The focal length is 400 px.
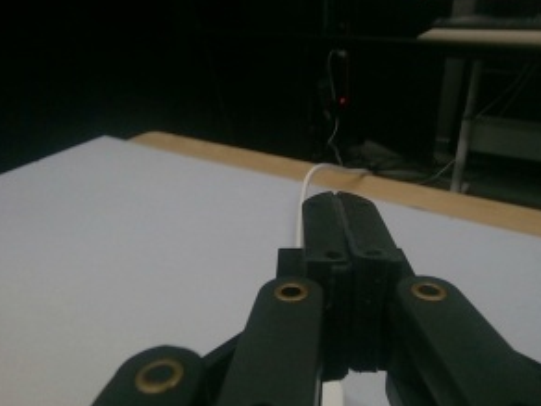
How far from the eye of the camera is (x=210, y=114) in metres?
1.797

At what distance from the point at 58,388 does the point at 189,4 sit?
5.253 feet

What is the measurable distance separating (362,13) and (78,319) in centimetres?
220.6

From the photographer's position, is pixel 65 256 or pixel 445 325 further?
pixel 65 256

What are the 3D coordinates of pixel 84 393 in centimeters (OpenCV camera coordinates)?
(-12.7, 13.0, 28.1)

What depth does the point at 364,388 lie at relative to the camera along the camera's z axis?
0.275 meters

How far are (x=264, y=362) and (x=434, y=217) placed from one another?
17.35 inches

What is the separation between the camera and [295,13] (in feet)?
5.434

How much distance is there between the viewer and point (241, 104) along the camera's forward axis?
1825 mm

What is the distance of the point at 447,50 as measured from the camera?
110.4 centimetres

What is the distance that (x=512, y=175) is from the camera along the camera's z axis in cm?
206.6

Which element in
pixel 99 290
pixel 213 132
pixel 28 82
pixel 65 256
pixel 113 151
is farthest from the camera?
pixel 213 132

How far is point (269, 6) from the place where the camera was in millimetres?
1681

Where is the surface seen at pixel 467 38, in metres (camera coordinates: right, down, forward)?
(0.603, -0.504, 1.191)

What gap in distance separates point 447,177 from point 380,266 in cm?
217.0

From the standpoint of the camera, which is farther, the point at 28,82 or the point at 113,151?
the point at 28,82

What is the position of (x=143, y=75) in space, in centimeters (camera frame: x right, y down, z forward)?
(-44.4, -45.0, 143.1)

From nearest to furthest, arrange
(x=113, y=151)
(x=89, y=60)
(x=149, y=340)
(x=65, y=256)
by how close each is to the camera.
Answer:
(x=149, y=340) → (x=65, y=256) → (x=113, y=151) → (x=89, y=60)

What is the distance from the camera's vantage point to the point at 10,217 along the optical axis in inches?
19.74

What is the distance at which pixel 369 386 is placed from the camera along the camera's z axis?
276 mm

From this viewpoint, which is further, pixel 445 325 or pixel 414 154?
pixel 414 154

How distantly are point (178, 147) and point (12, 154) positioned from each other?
58.9 cm

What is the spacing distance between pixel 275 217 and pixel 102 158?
1.131ft
